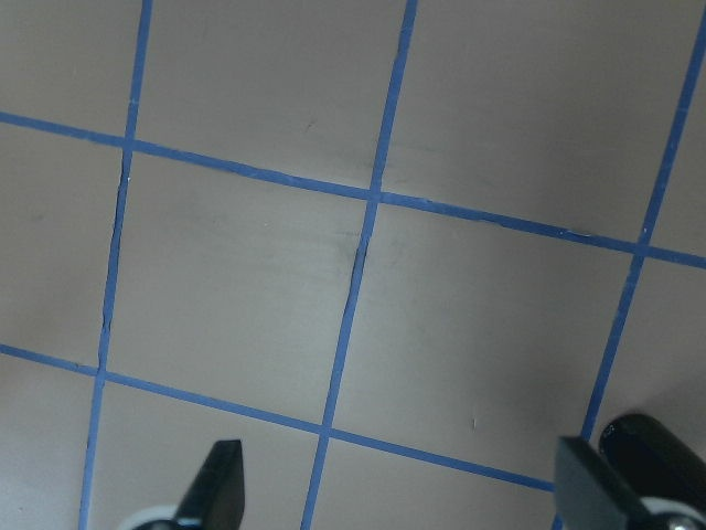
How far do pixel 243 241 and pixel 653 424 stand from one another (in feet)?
1.344

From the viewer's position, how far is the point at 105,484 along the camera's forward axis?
21.63 inches

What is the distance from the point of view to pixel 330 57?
45.5cm

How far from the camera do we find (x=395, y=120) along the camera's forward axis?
0.456m

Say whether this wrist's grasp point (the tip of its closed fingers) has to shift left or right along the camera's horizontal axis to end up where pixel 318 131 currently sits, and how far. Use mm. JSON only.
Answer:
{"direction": "left", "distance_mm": 48}

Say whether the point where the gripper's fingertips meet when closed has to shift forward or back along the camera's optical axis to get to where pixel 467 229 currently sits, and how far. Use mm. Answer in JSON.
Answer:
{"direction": "forward", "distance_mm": 302}

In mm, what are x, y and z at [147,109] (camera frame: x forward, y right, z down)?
(482, -199, -146)

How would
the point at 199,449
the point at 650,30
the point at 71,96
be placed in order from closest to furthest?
the point at 650,30 < the point at 71,96 < the point at 199,449

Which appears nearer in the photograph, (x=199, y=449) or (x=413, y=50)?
(x=413, y=50)

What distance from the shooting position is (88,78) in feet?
1.590

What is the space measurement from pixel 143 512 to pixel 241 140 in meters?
0.409

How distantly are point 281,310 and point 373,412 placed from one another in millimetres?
134

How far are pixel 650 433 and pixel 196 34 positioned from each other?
21.01 inches

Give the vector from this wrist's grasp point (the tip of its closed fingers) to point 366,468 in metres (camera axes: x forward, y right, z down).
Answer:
(0.349, -0.003, 0.146)

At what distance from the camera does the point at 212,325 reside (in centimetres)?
50.6

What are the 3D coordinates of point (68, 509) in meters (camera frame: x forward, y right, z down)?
(0.560, -0.319, 0.271)

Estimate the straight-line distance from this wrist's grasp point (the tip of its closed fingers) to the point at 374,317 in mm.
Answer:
325

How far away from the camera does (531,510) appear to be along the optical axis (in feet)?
1.624

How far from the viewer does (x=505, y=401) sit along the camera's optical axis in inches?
18.98

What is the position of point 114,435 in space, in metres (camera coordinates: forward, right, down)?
(0.539, -0.258, 0.181)

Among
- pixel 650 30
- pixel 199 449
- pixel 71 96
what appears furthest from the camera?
pixel 199 449

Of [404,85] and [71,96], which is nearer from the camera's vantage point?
[404,85]

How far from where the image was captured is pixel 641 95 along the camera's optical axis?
0.429 meters

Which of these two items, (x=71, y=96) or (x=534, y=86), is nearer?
(x=534, y=86)

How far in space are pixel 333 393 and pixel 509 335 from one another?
0.582 feet

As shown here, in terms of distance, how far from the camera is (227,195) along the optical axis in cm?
48.5

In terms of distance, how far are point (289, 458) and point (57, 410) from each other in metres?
0.255
